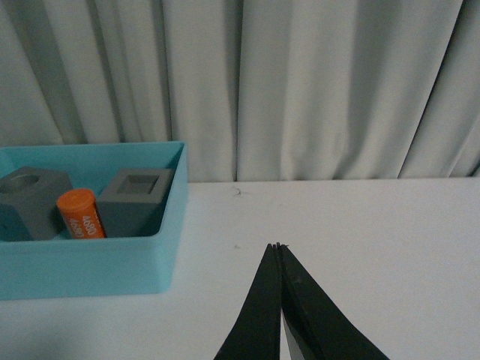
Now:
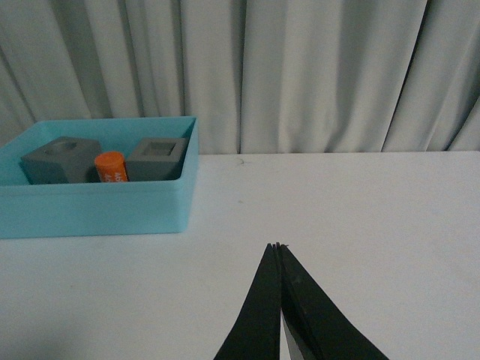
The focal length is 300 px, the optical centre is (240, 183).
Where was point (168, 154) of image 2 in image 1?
[148, 192]
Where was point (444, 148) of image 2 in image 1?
[469, 174]
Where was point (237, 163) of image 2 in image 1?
[232, 194]
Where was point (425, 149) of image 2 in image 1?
[448, 175]
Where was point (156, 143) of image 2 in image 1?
[135, 176]
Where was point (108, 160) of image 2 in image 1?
[74, 201]
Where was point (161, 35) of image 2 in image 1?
[140, 47]
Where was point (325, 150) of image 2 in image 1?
[334, 177]
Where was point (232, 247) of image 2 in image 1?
[228, 313]
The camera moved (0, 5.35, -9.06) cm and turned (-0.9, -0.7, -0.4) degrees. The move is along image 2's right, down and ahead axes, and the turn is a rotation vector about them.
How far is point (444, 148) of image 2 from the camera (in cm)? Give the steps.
Match in image 1: (469, 174)
Lens distortion: small
Without the rotation = (469, 174) rotated by (0.9, 0.7, 0.4) degrees = (475, 171)
Parallax in x = 475 − 444 = 31 px
Pixels from centre = 475 − 240 = 235 px
Depth = (focal length × move right − pixels from centre × move ahead) / parallax = (300 × 0 − 235 × (-9.06)) / 31 = (0 − (-2129.1)) / 31 = 2129.1 / 31 = 68.7 cm
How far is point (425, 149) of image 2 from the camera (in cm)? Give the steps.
Match in image 1: (448, 175)
Lens distortion: small
Without the rotation = (448, 175) rotated by (0.9, 0.7, 0.4) degrees = (454, 172)
Parallax in x = 454 − 425 = 29 px
Pixels from centre = 454 − 240 = 214 px
Depth = (focal length × move right − pixels from centre × move ahead) / parallax = (300 × 0 − 214 × (-9.06)) / 29 = (0 − (-1938.84)) / 29 = 1938.84 / 29 = 66.9 cm
